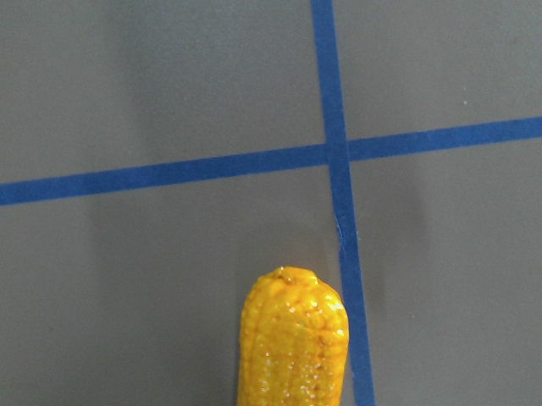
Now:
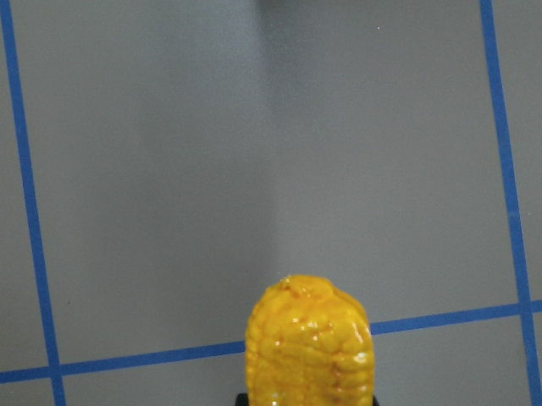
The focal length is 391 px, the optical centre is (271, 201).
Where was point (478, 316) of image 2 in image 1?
[260, 170]
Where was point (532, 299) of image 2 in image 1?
[355, 140]
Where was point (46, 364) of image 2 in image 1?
out of view
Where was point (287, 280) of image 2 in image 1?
moved
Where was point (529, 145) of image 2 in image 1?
out of view
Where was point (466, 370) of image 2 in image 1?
[239, 266]
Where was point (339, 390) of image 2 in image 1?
moved
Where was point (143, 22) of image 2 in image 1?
out of view
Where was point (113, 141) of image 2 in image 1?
out of view
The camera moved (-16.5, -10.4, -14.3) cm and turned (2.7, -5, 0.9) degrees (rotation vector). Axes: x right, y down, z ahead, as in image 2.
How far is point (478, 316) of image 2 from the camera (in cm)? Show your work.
Same point in image 1: (260, 170)
Lens distortion: small
With the camera's turn undone = (260, 170) rotated by (-2.7, 5, -0.9) degrees = (294, 188)
Parallax in x = 294 − 478 = -184 px
Pixels from centre = 294 − 271 = 23 px
Depth = (focal length × move right − pixels from centre × move ahead) ÷ parallax = (391 × (-16.5) − 23 × (-14.3)) ÷ (-184) = (-6451.5 − (-328.9)) ÷ (-184) = -6122.6 ÷ (-184) = 33.3 cm
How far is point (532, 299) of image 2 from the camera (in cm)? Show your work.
Same point in image 1: (355, 140)
Lens distortion: small
With the camera's turn undone = (355, 140) rotated by (-2.7, 5, -0.9) degrees = (390, 156)
Parallax in y = 156 − 299 = -143 px
Pixels from centre = 156 − 201 = -45 px
Depth = (focal length × move down − pixels from centre × move ahead) ÷ parallax = (391 × (-10.4) − (-45) × (-14.3)) ÷ (-143) = (-4066.4 − 643.5) ÷ (-143) = -4709.9 ÷ (-143) = 32.9 cm
